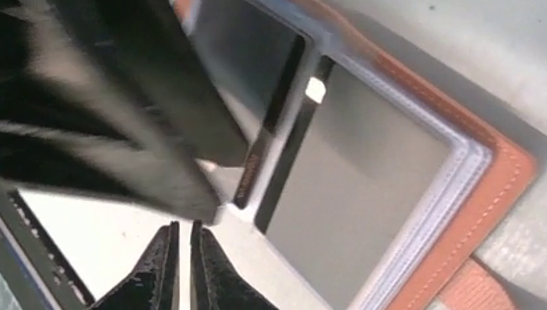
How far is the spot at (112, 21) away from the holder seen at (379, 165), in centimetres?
approx. 10.7 cm

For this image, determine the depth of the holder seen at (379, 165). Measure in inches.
approx. 8.2 in

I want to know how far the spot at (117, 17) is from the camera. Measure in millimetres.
approx. 199 mm

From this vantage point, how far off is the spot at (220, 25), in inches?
approx. 9.3 in

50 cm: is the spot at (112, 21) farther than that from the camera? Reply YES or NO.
NO

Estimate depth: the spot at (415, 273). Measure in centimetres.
approx. 20.6 cm

